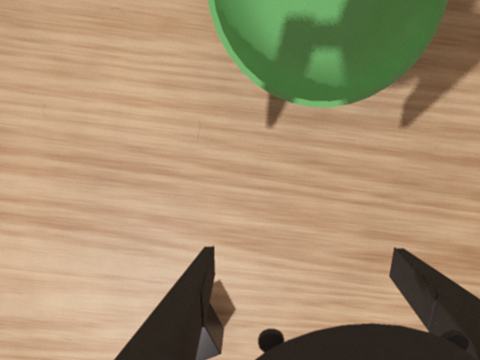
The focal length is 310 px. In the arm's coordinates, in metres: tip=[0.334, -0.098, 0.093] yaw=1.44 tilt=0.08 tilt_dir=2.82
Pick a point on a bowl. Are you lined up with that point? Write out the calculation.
Bowl: at (326, 31)
Spot straight below the gripper: (282, 205)
Error right in the picture: about 0.020 m
Error up in the picture: about 0.102 m
Picture right, in the arm's axes = (cos(yaw), sin(yaw)) = (cos(1.44), sin(1.44)) = (0.130, 0.991)
Picture up, in the arm's axes = (-sin(yaw), cos(yaw)) = (-0.991, 0.130)
Move = error right * picture right + error up * picture up = 0.020 * (0.130, 0.991) + 0.102 * (-0.991, 0.130) = (-0.098, 0.033) m
Target = tip + move = (0.334, -0.098) + (-0.098, 0.033) = (0.236, -0.065) m
Distance to move = sqrt((-0.098)^2 + 0.033^2) = 0.103 m
Lined up (within 0.02 m)? 0.103 >= 0.02, so no
